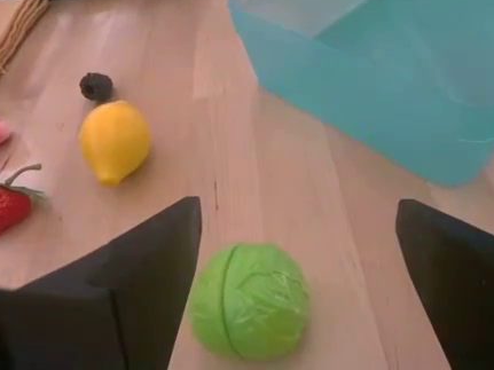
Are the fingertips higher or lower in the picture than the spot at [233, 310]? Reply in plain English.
In the picture, the fingertips appear higher than the spot at [233, 310].
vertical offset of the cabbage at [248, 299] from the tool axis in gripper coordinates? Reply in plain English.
In the end effector's frame, the vertical correction needed to align with the cabbage at [248, 299] is 4.8 cm down.
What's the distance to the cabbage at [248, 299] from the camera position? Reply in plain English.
The cabbage at [248, 299] has a depth from the camera of 14.7 cm.
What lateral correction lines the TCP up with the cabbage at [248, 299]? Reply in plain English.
The arm's lateral step to align the jaws with the cabbage at [248, 299] is 1.7 cm left.
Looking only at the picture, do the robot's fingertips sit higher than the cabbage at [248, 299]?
Yes.
